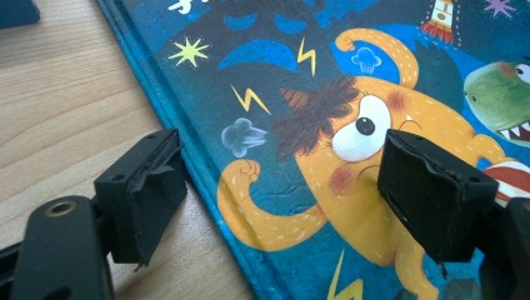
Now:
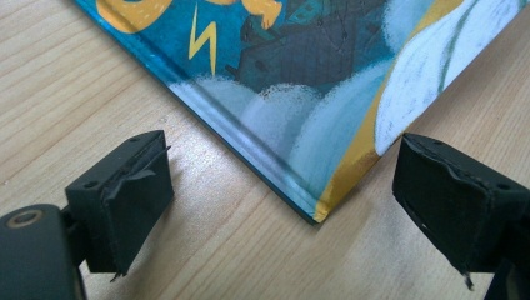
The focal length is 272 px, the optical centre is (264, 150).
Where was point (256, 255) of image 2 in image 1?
out of view
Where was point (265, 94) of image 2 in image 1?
hidden
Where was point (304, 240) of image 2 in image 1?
out of view
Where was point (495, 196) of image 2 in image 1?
on the gripper
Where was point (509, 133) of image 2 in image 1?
out of view
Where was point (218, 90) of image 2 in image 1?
hidden
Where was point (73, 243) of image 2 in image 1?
on the gripper
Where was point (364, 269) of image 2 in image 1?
out of view
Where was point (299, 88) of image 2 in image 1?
hidden
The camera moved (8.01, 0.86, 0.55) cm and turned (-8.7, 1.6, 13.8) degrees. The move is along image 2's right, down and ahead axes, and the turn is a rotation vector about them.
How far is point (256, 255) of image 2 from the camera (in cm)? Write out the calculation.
Same point in image 1: out of view, so can't triangulate
Depth by eye: about 9.5 cm
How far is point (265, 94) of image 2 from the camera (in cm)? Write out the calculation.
Same point in image 1: hidden, so can't triangulate
Depth by eye: about 10.2 cm
